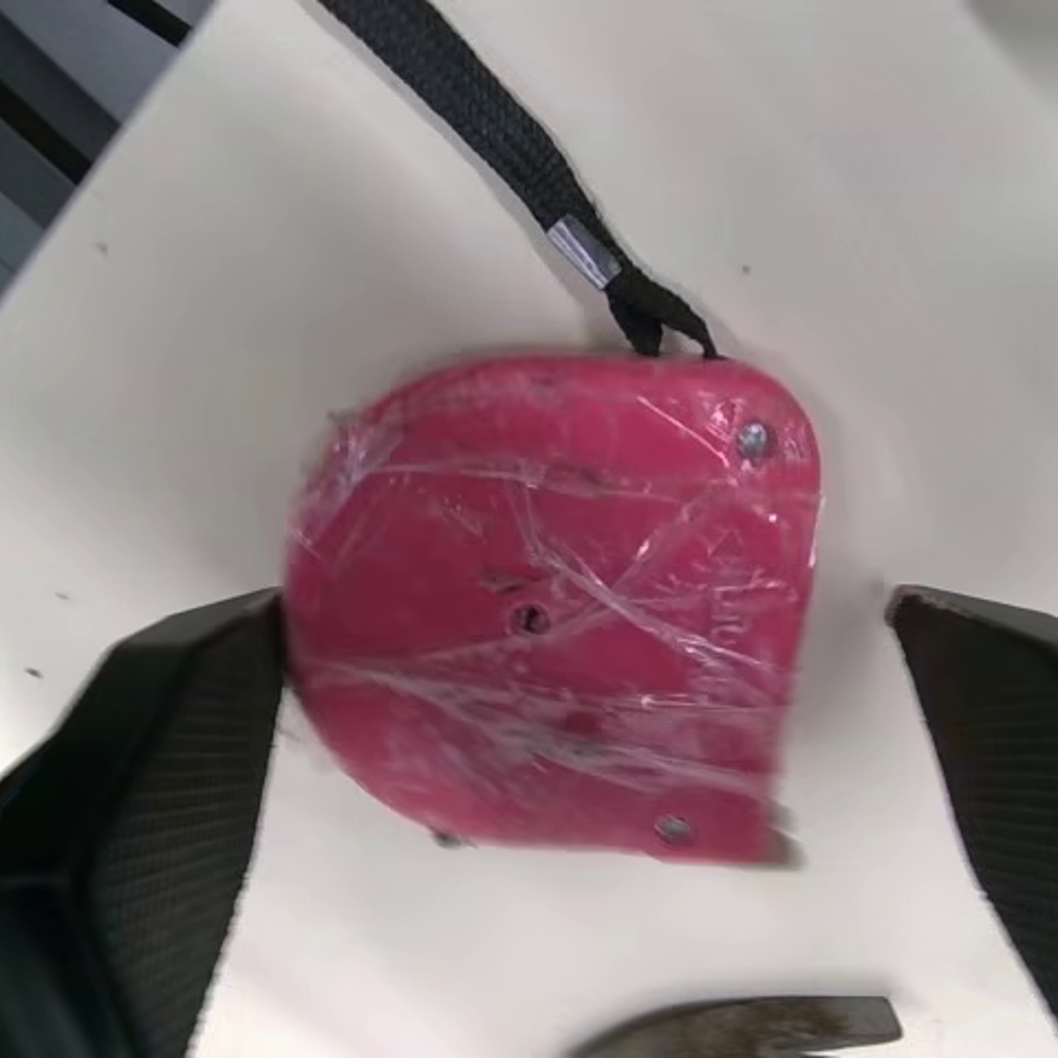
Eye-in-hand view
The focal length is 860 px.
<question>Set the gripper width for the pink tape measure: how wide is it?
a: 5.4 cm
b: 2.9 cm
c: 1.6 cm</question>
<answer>a</answer>
